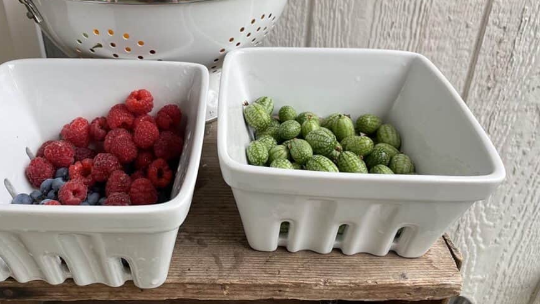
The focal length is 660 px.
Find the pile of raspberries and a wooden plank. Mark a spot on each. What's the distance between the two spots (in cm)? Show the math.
Pile of raspberries: at (110, 157), depth ≈ 42.5 cm
Wooden plank: at (246, 267), depth ≈ 40.3 cm
Gap in the image plane ≈ 10.9 cm
Depth gap = 42.5 - 40.3 = 2.2 cm
Straight-line distance = √(gap in the image plane² + depth gap²) = √(10.9² + 2.2²) = 11.1 cm
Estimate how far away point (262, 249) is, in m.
0.410
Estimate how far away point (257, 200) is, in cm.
37.4
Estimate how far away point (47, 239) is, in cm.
35.7
